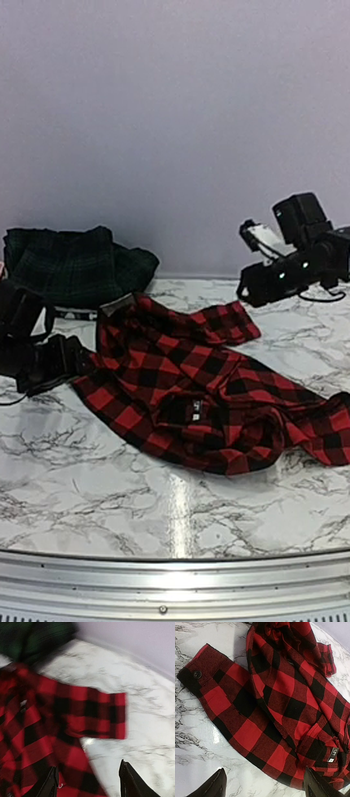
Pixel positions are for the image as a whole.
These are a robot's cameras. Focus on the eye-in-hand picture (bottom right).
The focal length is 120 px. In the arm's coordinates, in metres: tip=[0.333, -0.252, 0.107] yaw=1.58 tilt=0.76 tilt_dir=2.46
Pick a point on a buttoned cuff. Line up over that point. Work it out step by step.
Buttoned cuff: pixel (198, 675)
Spot straight below the gripper: (232, 754)
Gap right in the image ≈ -0.057 m
Gap up in the image ≈ 0.110 m
Image right, in the arm's axes = (cos(yaw), sin(yaw)) = (cos(1.58), sin(1.58)) = (-0.009, 1.000)
Image up, in the arm's axes = (-sin(yaw), cos(yaw)) = (-1.000, -0.009)
Move = gap right × image right + gap up × image up = -0.057 × (-0.009, 1.000) + 0.110 × (-1.000, -0.009) = (-0.109, -0.058) m
Target = tip + move = (0.333, -0.252) + (-0.109, -0.058) = (0.224, -0.310) m
Length of the move = √((-0.109)² + (-0.058)²) = 0.123 m
Already lined up (within 0.02 m)? 0.123 ≥ 0.02, so no
